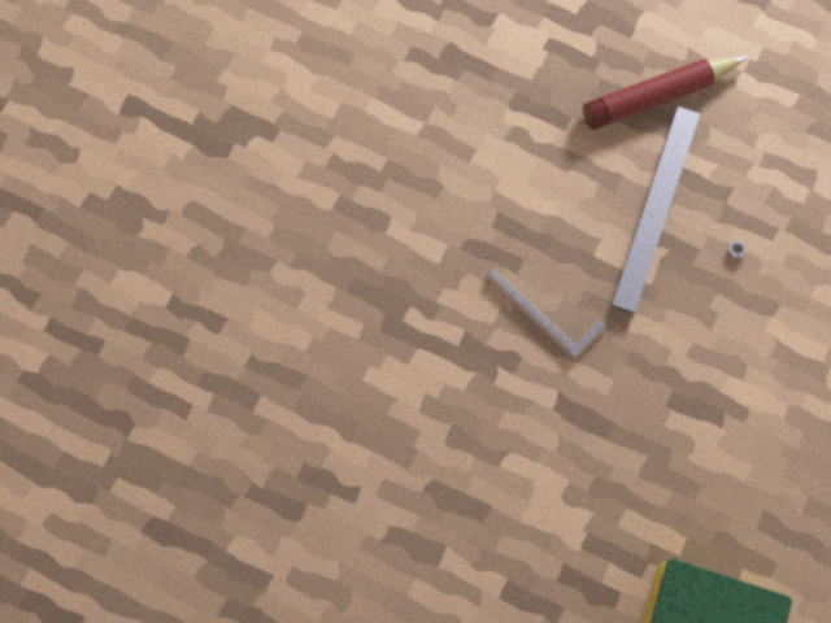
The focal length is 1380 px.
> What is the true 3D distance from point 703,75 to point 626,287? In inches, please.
6
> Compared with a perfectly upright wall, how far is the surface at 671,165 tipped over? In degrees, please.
90
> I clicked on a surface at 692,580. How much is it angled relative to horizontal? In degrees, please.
0
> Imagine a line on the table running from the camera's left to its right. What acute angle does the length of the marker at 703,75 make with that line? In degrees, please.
22
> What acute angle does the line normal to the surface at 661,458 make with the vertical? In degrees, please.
0
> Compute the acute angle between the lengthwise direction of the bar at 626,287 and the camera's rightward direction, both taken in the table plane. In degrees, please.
70
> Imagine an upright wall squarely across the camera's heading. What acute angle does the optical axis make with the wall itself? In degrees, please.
16
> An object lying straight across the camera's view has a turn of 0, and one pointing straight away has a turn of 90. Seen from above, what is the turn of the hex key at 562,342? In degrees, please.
44
